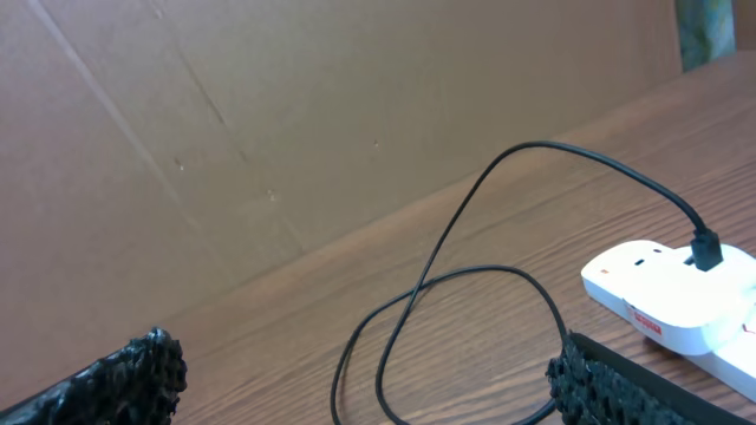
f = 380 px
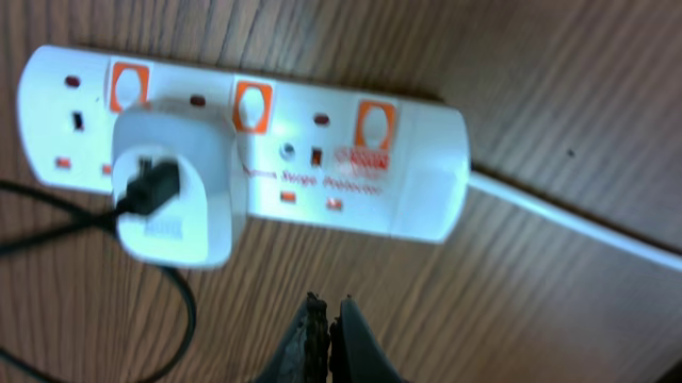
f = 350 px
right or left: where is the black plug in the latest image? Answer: Left.
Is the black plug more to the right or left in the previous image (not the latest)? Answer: Right.
